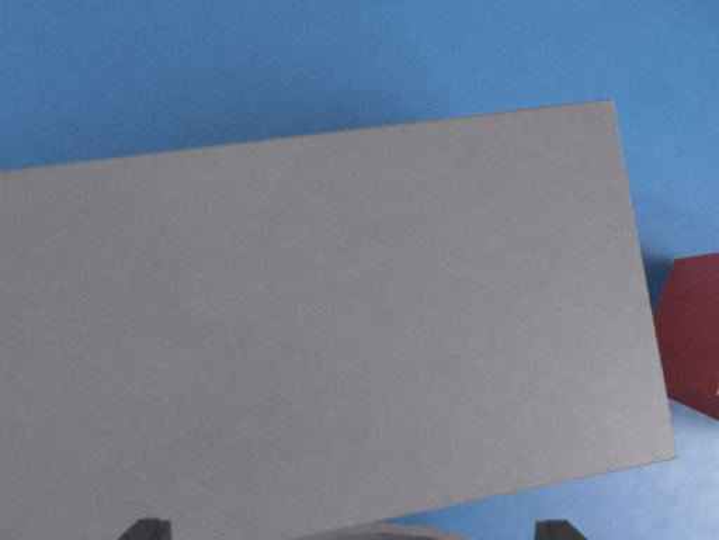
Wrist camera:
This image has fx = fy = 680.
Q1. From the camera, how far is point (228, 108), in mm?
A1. About 270 millimeters

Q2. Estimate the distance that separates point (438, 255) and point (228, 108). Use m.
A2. About 0.123 meters

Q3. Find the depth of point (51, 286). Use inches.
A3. About 7.0 inches

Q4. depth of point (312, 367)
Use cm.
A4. About 18.5 centimeters

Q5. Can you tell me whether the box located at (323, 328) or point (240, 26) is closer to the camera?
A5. The box located at (323, 328)

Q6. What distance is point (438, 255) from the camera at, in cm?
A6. About 19.2 centimeters

